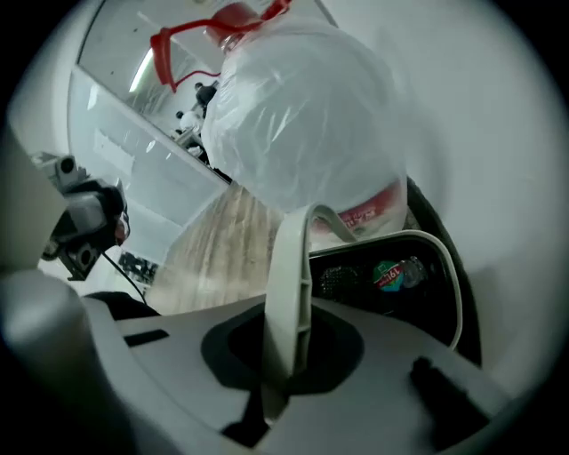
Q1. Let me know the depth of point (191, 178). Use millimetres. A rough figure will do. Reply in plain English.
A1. It's 1122 mm away.

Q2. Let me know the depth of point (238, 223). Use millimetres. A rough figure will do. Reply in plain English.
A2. It's 860 mm away.

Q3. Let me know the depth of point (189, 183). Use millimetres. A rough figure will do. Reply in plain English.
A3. It's 1156 mm away.

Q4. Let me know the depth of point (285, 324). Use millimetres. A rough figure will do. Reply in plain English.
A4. It's 72 mm away.

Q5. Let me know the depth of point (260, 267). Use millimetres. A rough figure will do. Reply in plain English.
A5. It's 598 mm away.

